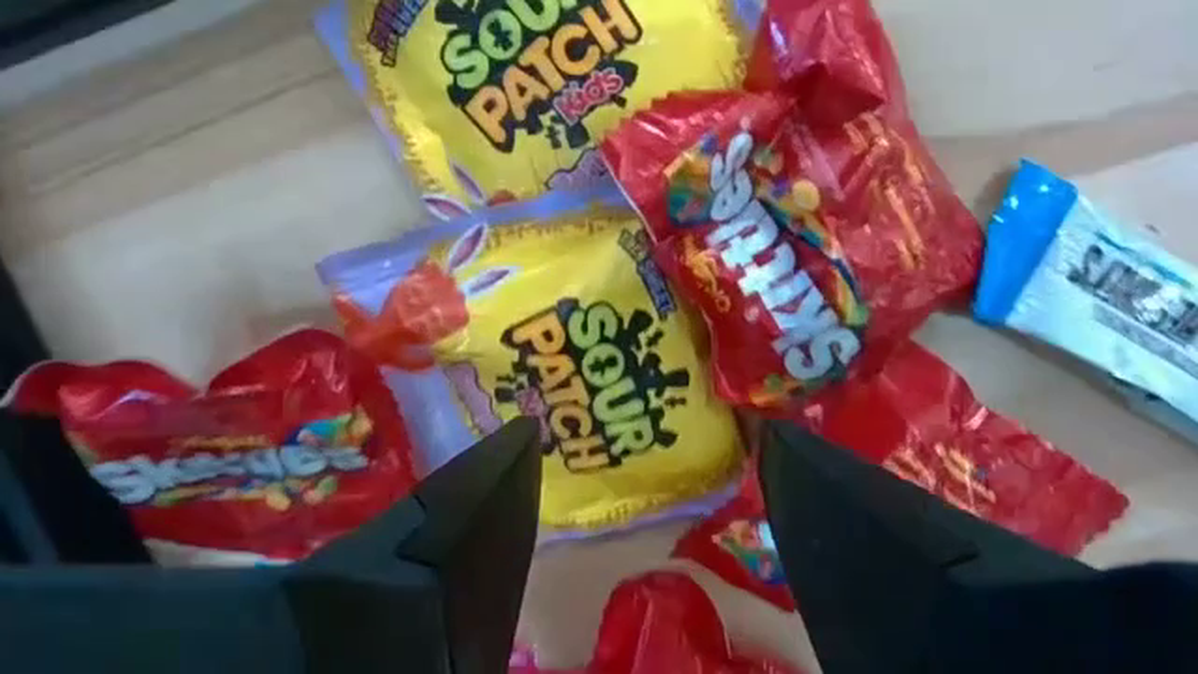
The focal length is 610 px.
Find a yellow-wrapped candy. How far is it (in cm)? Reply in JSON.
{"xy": [526, 321], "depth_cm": 12.8}
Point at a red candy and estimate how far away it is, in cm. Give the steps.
Location: (813, 227)
Opposite edges: (742, 92), (877, 368)
Size in the image = sqrt((877 - 742)^2 + (368 - 92)^2) = 307 px
Actual size ≈ 6.3 cm
Depth = focal length * actual size / size in the image = 610 * 6.3 / 307 = 12.5 cm
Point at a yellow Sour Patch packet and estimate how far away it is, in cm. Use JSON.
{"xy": [506, 77], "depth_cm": 12.6}
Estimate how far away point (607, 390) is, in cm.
13.1
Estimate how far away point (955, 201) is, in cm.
12.4
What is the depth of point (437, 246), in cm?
13.5
